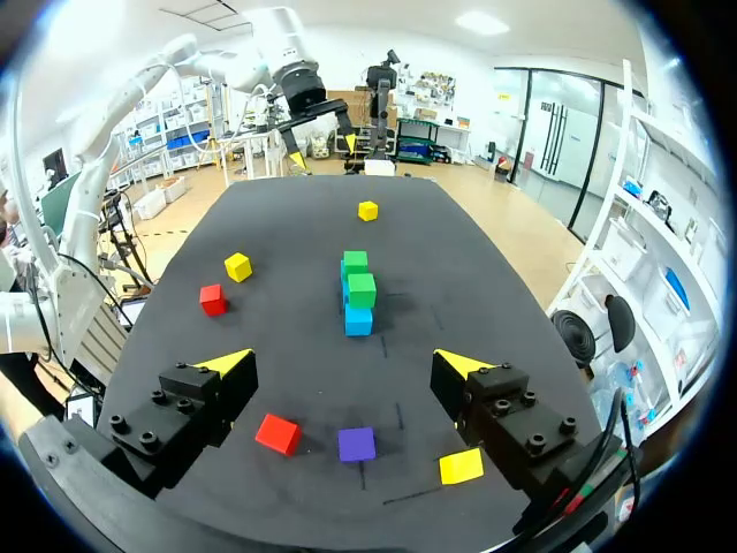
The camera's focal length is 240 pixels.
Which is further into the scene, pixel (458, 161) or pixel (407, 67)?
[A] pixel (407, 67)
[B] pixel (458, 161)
[B]
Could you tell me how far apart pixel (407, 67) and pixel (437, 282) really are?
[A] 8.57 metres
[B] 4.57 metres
[B]
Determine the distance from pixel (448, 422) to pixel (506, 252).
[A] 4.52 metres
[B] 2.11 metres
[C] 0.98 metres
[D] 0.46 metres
[B]
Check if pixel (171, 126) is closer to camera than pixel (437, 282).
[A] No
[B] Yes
[A]
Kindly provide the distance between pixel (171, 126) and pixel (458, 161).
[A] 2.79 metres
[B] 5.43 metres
[B]
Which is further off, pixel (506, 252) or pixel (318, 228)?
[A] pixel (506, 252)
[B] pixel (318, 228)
[A]
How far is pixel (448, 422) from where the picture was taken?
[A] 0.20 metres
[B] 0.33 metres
[A]
